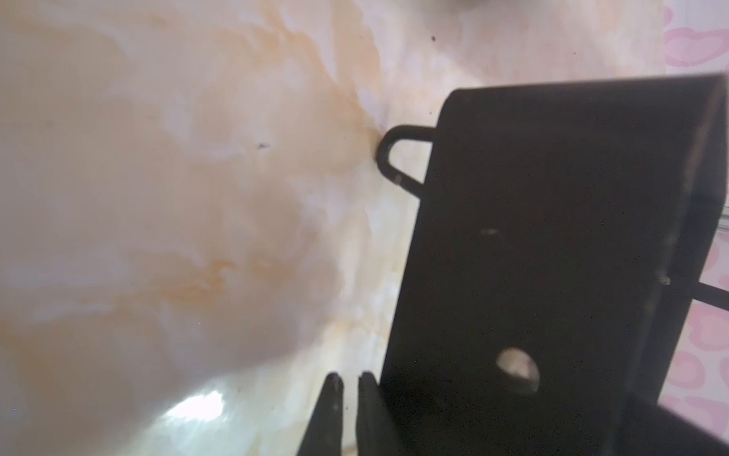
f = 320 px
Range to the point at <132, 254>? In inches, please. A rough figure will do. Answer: Somewhere near 3 inches.
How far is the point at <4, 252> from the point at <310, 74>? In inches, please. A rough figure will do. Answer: My estimate is 3 inches.
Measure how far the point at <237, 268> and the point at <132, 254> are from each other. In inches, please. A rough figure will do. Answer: About 1 inch.
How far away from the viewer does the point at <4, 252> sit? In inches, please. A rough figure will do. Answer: 2 inches.
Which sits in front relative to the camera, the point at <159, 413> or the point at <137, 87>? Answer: Looks like the point at <137, 87>.
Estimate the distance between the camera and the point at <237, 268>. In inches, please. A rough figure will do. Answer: The point at <237, 268> sits about 3 inches away.
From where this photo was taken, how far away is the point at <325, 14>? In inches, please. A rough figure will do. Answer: I'd estimate 3 inches.
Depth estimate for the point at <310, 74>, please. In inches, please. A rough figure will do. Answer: I'd estimate 3 inches.
